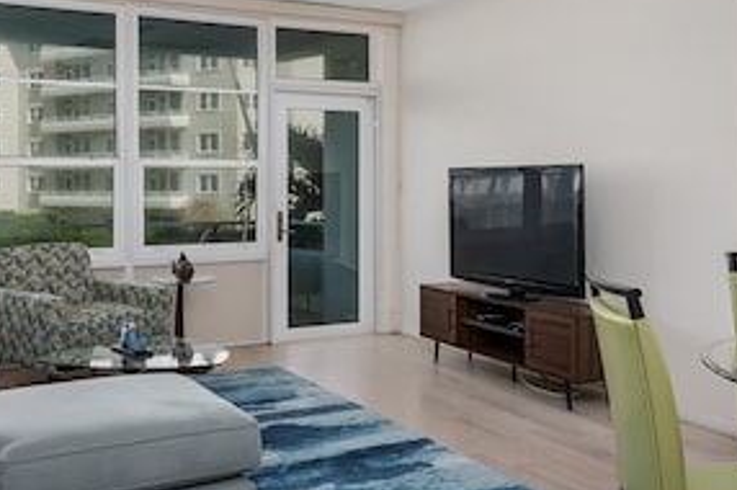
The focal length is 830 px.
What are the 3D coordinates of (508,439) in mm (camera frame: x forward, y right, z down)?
(4082, 658, 928)

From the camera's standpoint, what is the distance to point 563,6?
5131 mm

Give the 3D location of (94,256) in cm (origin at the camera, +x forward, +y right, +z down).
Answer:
(561, -191, 8)

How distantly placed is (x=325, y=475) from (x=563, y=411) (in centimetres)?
164

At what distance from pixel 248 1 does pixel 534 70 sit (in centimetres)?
213

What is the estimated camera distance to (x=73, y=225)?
18.3 ft

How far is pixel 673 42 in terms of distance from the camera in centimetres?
444

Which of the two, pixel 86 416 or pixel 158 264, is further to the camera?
pixel 158 264

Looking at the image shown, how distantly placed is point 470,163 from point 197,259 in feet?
6.89

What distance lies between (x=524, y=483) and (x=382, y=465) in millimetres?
598

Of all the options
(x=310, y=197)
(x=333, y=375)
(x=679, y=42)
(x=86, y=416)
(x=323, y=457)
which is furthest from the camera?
(x=310, y=197)

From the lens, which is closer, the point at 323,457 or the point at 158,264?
the point at 323,457

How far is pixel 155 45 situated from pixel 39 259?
178cm

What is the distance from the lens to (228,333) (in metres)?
6.18

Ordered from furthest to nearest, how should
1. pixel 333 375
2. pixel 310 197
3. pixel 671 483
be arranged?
pixel 310 197, pixel 333 375, pixel 671 483

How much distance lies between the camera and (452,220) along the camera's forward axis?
5766 mm

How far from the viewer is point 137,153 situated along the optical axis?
576cm

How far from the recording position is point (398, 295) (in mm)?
6868

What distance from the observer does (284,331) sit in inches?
253

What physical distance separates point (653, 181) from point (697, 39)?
2.50 feet

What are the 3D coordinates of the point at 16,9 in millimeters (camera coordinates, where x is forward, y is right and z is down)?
(5322, -2352, -1573)

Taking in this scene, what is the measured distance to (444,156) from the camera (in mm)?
6301

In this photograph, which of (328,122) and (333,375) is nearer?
(333,375)
